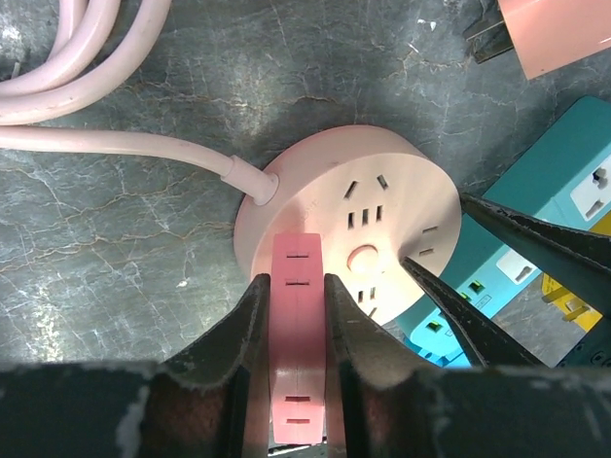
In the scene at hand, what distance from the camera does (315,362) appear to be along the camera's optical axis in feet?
0.244

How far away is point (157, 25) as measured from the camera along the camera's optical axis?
0.394 feet

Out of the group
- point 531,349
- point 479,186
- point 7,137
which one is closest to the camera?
point 7,137

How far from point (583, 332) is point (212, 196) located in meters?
0.380

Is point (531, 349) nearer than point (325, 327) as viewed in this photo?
No

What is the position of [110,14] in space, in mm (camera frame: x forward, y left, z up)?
(118, 55, 61)

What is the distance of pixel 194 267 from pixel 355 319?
0.361 feet

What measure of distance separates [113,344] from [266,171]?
11.2 centimetres

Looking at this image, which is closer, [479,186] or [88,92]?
[88,92]

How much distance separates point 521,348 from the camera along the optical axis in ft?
0.457

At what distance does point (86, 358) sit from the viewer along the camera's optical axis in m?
0.196

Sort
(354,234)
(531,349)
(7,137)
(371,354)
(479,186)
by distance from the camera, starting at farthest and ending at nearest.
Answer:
1. (531,349)
2. (479,186)
3. (354,234)
4. (7,137)
5. (371,354)

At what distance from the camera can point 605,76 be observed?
0.701ft

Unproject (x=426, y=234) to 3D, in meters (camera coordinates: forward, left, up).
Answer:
(0.188, -0.054, -0.003)

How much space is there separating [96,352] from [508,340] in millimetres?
177

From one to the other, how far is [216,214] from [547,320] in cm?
30.1

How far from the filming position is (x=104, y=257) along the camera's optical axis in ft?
0.560

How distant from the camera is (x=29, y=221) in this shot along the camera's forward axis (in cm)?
15.2

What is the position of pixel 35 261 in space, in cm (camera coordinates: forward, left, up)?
(16.1, 10.4, -1.2)

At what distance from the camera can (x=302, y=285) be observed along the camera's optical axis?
0.413 feet

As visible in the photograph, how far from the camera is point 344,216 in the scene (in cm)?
16.5

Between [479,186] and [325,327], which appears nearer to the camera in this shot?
[325,327]

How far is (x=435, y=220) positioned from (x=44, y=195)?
155mm
